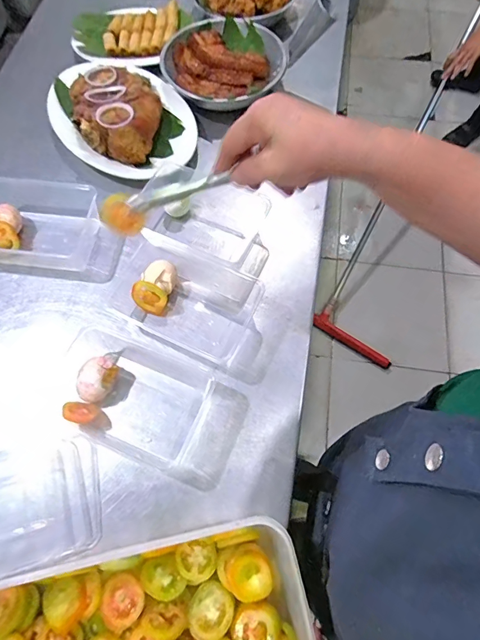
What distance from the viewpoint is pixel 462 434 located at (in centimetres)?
20.5

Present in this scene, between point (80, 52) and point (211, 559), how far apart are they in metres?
0.866

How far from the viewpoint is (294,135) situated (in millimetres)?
301

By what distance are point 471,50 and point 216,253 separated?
1254mm

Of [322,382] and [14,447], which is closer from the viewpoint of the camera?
[14,447]

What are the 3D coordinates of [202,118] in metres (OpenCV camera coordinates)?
(-0.066, -0.352, 0.695)

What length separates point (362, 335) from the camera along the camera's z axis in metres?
1.460

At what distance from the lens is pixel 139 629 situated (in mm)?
369

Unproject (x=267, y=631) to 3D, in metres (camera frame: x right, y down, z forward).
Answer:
(0.026, 0.294, 0.375)

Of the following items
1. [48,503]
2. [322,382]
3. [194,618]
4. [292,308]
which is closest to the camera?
[194,618]

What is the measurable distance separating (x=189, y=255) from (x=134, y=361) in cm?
16.9

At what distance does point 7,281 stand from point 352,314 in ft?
3.785

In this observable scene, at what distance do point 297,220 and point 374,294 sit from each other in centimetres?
90.6

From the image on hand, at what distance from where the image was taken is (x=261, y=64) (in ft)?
2.308

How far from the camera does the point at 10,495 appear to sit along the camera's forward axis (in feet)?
1.432

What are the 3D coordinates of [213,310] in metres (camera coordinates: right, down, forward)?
(-0.036, -0.013, 0.538)

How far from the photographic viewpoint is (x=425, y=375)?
141.1 cm

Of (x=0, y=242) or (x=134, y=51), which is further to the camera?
(x=134, y=51)

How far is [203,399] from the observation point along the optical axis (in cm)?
48.5

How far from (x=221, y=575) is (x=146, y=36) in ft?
2.832

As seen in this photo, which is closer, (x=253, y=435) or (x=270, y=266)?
(x=253, y=435)

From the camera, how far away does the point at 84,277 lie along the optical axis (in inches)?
22.22

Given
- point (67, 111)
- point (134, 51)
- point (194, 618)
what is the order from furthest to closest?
point (134, 51), point (67, 111), point (194, 618)
